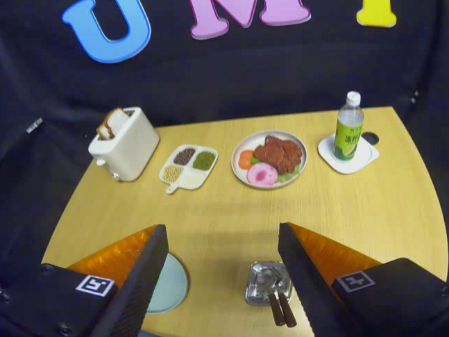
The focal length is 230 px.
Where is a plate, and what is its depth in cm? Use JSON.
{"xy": [254, 140], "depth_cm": 65.8}
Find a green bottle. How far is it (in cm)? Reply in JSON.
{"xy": [349, 124], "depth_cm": 42.5}
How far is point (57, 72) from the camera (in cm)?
73.6
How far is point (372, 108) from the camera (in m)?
0.65
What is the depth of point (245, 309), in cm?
31.2
